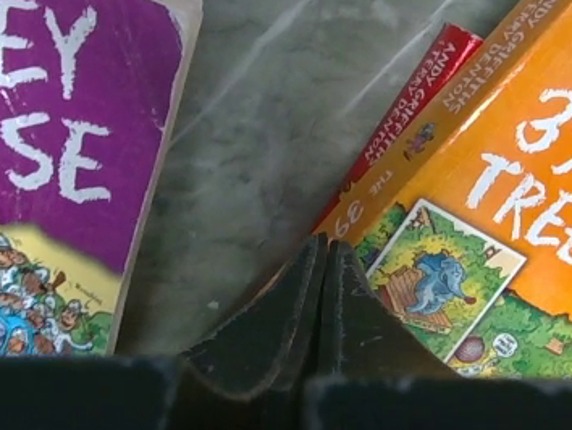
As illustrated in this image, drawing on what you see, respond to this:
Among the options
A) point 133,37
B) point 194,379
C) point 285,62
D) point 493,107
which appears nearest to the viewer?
point 194,379

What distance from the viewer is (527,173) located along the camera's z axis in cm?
15.2

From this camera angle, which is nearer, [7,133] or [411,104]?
[7,133]

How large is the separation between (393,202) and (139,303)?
8.3 cm

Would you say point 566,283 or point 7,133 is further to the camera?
point 566,283

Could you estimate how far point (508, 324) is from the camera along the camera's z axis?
6.81 inches

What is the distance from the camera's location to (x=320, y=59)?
167 mm

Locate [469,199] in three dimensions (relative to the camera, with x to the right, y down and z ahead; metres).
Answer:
(0.045, -0.004, 0.152)

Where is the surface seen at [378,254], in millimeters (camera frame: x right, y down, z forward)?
(23, 10, 155)

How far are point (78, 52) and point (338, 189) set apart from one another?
0.300 ft

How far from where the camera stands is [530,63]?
139 mm

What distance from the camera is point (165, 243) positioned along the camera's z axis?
18.2cm

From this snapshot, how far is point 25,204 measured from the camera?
0.422 feet

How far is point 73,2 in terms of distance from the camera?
0.11 meters

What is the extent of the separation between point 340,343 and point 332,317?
11mm

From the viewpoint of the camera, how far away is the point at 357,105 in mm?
176

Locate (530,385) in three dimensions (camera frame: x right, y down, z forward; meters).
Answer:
(0.013, 0.009, 0.033)

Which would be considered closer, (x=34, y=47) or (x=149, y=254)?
(x=34, y=47)

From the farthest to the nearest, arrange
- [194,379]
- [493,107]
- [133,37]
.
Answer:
[493,107], [133,37], [194,379]

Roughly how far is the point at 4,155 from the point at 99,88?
24mm

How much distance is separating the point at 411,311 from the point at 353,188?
0.04m

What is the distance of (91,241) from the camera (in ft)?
0.42

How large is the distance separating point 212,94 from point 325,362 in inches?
3.98
